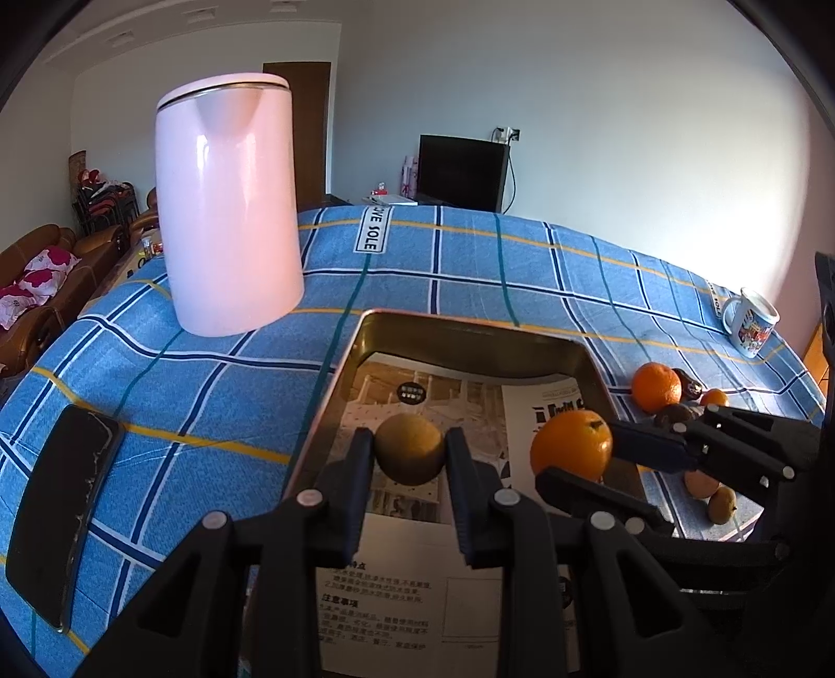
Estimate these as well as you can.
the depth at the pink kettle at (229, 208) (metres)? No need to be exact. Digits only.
0.19
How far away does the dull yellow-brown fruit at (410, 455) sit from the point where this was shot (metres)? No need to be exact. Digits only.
0.10
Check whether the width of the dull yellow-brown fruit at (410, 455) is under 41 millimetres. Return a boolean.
True
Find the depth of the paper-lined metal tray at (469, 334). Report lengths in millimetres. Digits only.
201
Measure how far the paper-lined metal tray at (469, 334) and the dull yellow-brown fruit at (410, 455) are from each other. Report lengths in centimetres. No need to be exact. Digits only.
12
